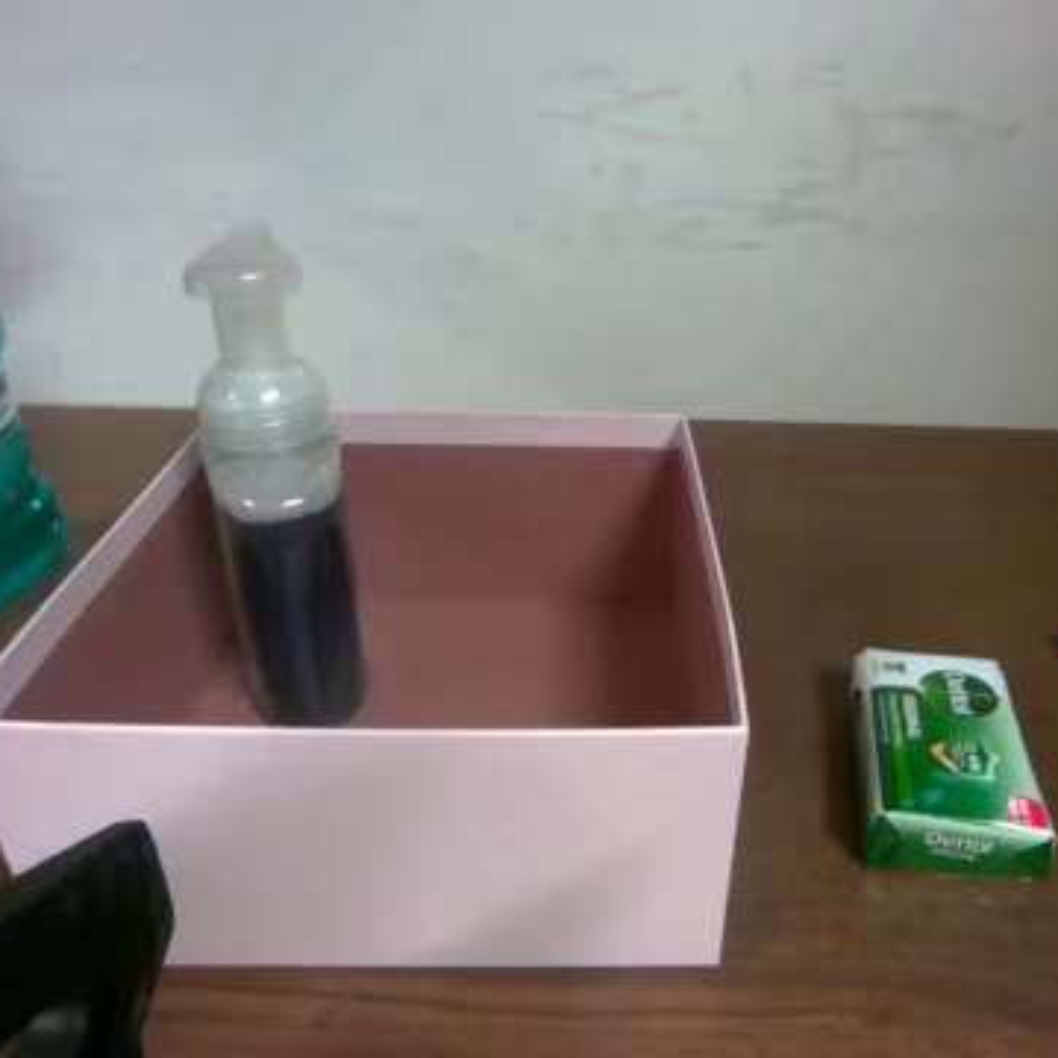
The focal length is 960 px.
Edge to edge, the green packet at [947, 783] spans 55 mm.
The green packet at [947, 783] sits 307 mm from the camera.
